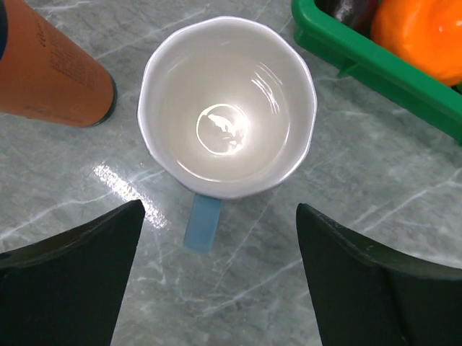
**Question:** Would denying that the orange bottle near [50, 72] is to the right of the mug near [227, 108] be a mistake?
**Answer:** No.

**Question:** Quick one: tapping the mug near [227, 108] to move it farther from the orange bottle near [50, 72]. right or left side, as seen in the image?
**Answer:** Left.

